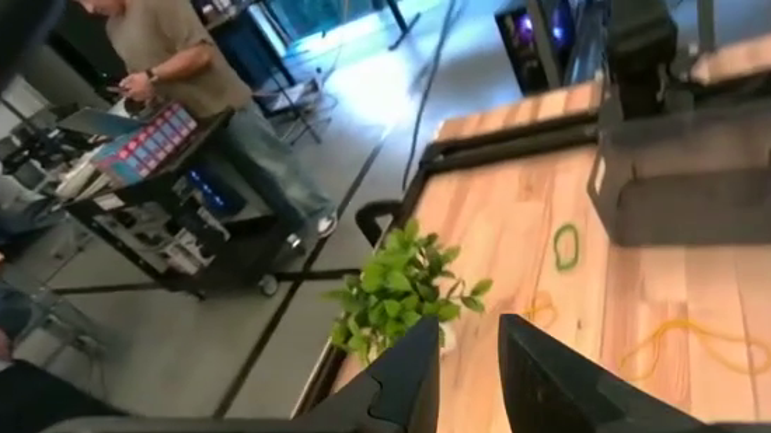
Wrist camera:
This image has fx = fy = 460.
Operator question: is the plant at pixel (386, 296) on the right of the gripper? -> No
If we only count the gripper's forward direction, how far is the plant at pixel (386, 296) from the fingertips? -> I'd say 0.308 metres.
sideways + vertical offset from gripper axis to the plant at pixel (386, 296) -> It's 0.054 metres left and 0.132 metres down in the gripper's frame.
